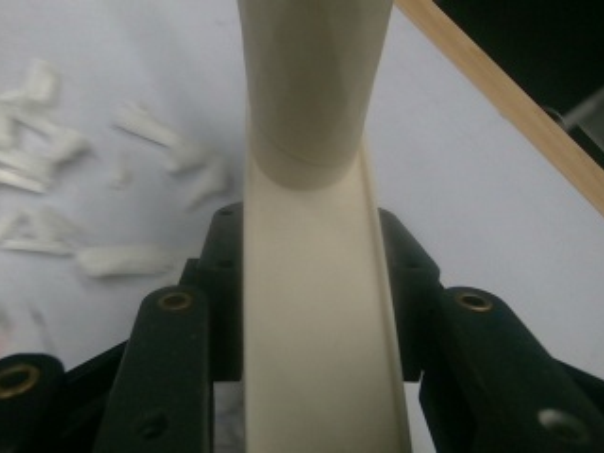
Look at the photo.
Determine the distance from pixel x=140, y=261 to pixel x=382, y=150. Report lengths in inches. 5.3 in
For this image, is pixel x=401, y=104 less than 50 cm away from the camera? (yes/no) yes
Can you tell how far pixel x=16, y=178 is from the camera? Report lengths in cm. 12.9 cm
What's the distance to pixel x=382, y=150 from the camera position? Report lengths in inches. 8.4 in
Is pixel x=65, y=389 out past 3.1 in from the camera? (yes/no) no
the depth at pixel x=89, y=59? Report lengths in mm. 166 mm
